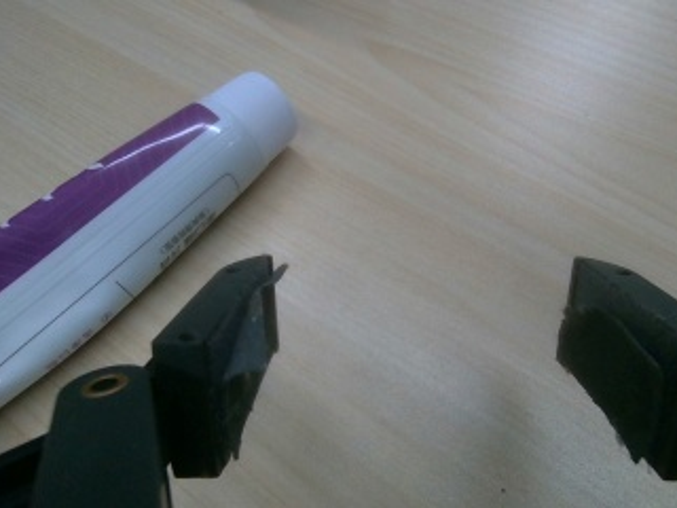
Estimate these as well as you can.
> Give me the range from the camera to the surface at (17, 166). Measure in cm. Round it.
18
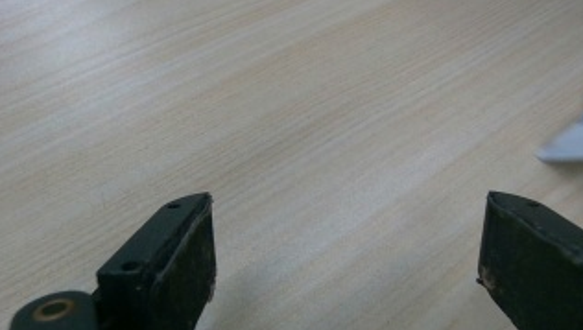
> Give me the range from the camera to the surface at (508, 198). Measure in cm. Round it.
9
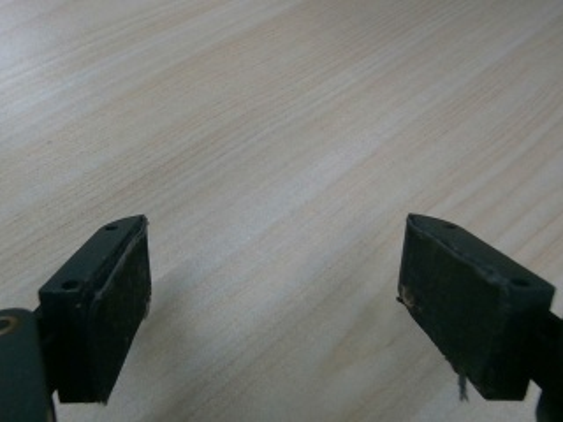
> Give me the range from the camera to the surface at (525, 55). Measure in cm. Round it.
18
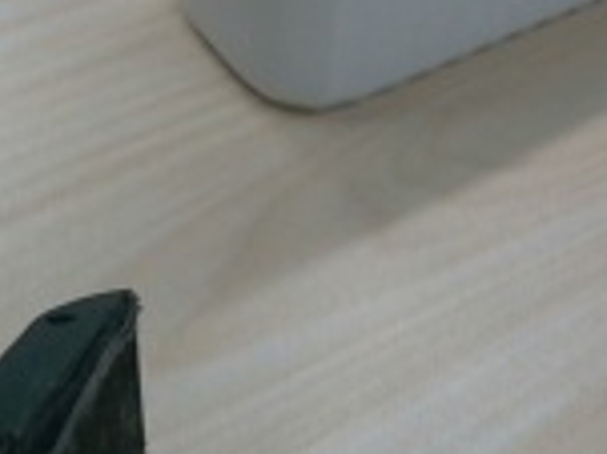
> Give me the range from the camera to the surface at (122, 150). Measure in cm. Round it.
21
